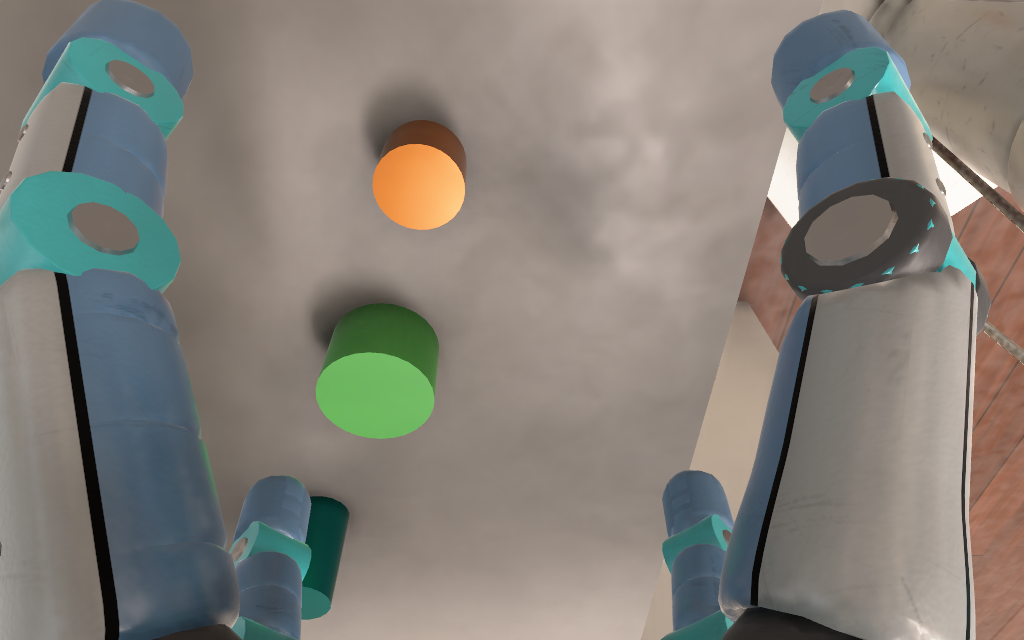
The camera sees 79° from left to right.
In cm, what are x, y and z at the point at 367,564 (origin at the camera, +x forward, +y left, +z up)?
(31.6, 7.4, -12.5)

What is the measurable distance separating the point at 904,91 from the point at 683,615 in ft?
0.32

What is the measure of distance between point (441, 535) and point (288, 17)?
0.768ft

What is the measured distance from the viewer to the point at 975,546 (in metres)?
1.67

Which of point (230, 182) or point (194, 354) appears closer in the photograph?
point (230, 182)

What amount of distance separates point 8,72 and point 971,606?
233 mm

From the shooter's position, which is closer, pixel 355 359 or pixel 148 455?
pixel 148 455

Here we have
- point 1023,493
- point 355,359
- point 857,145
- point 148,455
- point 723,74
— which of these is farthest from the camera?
point 1023,493

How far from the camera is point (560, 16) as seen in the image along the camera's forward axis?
168mm

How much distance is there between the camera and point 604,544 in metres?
0.31

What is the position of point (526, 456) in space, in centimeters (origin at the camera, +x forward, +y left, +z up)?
(27.2, -0.6, -6.0)

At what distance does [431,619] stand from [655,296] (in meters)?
0.24

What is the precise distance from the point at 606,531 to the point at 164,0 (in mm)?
275

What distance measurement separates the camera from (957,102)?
0.54 meters

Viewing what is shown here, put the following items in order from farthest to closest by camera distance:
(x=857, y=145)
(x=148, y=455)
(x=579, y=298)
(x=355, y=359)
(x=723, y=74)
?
(x=579, y=298) > (x=355, y=359) > (x=723, y=74) > (x=857, y=145) > (x=148, y=455)

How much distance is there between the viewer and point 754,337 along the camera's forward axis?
3.518 ft

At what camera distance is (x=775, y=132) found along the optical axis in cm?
18.9

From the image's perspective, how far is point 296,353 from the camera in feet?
0.77

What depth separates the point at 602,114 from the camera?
0.18 metres

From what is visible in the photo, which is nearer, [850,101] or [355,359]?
[850,101]

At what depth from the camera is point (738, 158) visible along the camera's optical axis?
7.64 inches

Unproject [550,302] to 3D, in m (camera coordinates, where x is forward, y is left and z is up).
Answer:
(0.224, -0.014, 0.006)

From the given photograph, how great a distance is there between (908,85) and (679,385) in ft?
0.58
